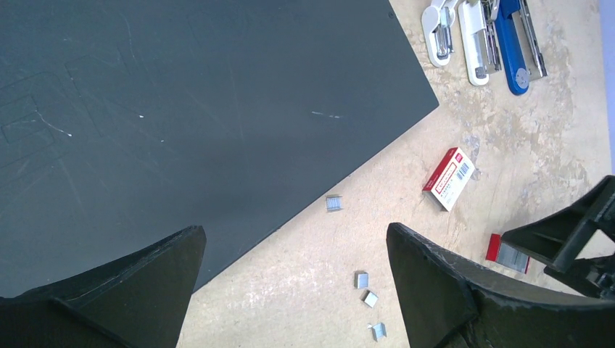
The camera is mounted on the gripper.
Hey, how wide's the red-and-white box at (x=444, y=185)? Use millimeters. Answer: 40 millimetres
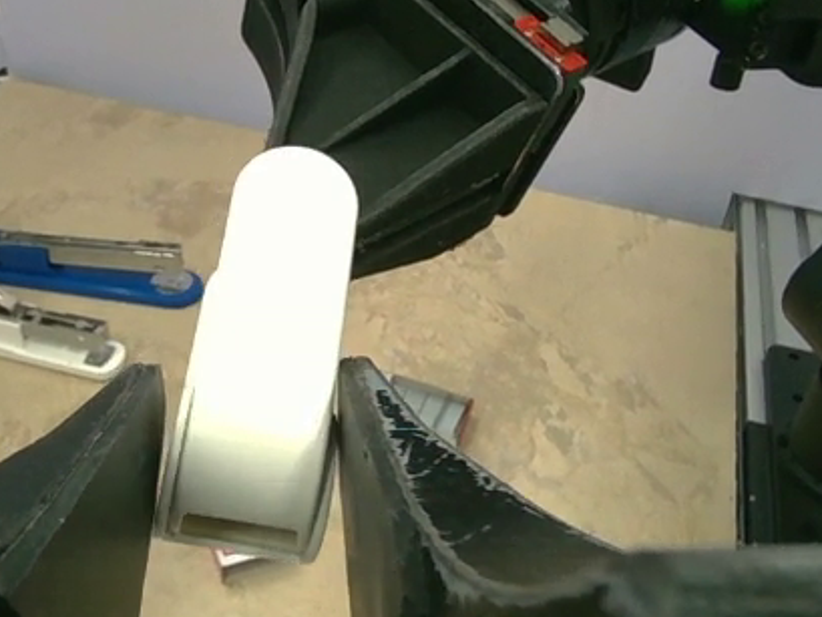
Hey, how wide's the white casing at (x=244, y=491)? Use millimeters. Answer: 23 millimetres
